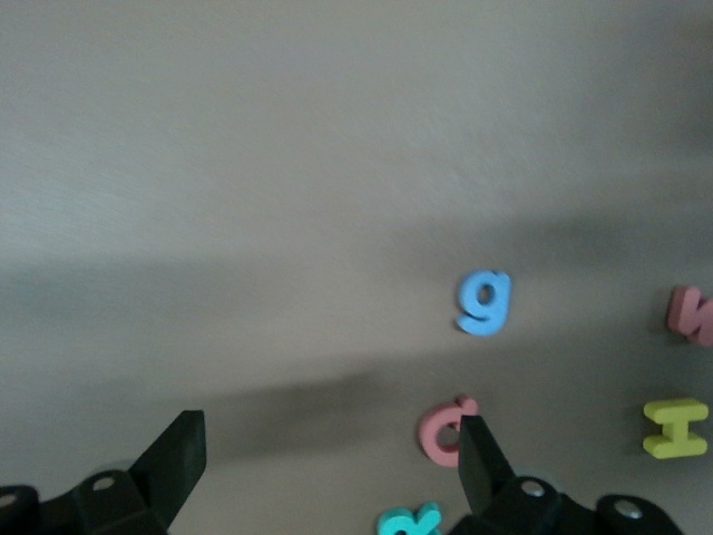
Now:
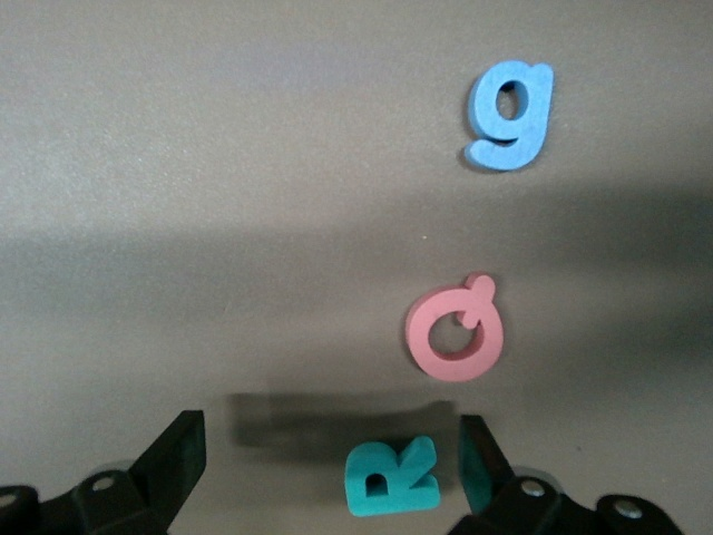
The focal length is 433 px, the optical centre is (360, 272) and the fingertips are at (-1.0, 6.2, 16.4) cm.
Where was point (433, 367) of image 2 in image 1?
[439, 458]
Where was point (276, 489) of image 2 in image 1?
out of view
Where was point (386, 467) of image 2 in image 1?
[406, 525]
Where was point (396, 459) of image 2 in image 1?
[413, 519]
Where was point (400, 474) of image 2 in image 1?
[417, 529]
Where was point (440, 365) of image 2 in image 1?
[444, 456]
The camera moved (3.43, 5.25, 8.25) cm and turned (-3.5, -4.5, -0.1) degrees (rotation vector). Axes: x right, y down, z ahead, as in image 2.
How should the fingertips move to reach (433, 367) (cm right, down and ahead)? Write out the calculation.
Same point in image 1: (439, 458)
Lens distortion: small
Without the rotation = (439, 458) rotated by (3.5, 4.5, 0.1) degrees = (472, 430)
Parallax in y = 430 - 367 = 63 px
Pixels from centre = 430 - 272 = 158 px
Depth = (focal length × move down - pixels from centre × move ahead) / parallax = (433 × 5.25 - 158 × 8.25) / 63 = (2273.25 - 1303.5) / 63 = 969.75 / 63 = 15.4 cm
Right of the camera = (x - centre x) × depth / focal length = (433 - 360) × 15.4 / 433 = 2.6 cm
Down from the camera = (y - centre y) × depth / focal length = (367 - 272) × 15.4 / 433 = 3.4 cm
Offset = (right, down, depth) - fingertips = (2.6, 3.4, 15.4) - (-1.0, 6.2, 16.4) = (3.6, -2.8, -1.0) cm
Is that point where the fingertips would close? no
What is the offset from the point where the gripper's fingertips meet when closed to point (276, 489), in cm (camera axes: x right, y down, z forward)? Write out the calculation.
Same point in image 1: out of view, so can't triangulate
Depth by eye ≈ 16.3 cm
Right of the camera = (x - centre x) × depth / focal length = (276 - 360) × 16.3 / 433 = -3.2 cm
Down from the camera = (y - centre y) × depth / focal length = (489 - 272) × 16.3 / 433 = 8.2 cm
Offset = (right, down, depth) - fingertips = (-3.2, 8.2, 16.3) - (-1.0, 6.2, 16.4) = (-2.2, 2.0, -0.1) cm
Is that point where the fingertips would close? no
